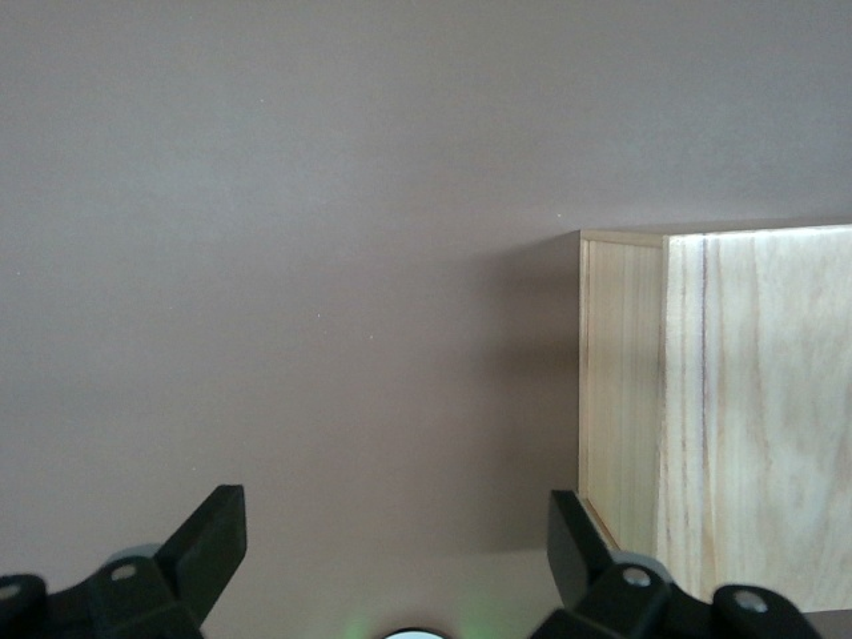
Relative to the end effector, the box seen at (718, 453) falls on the right.
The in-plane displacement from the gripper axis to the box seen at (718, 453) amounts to 249 mm to the right and 67 mm down.
